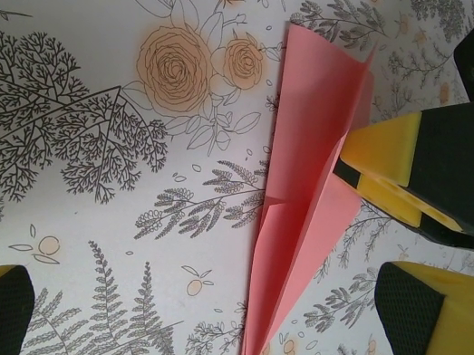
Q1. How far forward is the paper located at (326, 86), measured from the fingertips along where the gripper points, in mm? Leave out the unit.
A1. 143

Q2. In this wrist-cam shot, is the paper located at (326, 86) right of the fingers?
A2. Yes.

